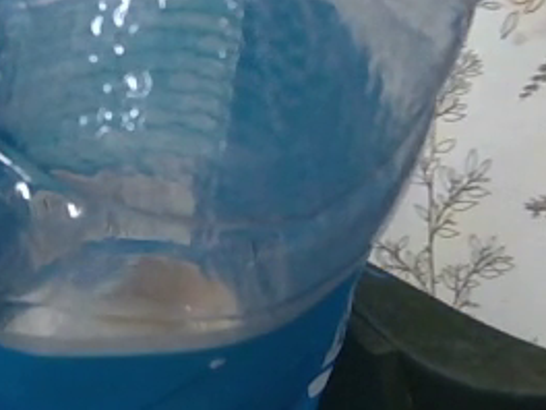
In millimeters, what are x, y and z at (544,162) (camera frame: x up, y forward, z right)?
(11, 219, 67)

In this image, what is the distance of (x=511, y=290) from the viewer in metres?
0.217

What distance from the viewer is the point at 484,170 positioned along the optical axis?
217mm

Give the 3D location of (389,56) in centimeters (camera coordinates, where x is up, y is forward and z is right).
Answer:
(3.9, 21.8, 3.0)

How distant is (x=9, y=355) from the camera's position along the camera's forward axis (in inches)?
2.67

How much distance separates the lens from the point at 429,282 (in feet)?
0.705

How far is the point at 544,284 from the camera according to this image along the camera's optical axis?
0.217 metres

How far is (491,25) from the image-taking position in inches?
8.61

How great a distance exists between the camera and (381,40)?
0.716 ft

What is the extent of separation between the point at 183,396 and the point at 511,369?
0.096 ft

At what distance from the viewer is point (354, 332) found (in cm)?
8.6

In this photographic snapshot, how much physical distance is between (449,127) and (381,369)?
0.146 metres

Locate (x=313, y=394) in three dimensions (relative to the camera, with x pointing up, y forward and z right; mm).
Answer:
(-19, 85, 4)

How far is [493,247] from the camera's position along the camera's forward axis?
0.217 m
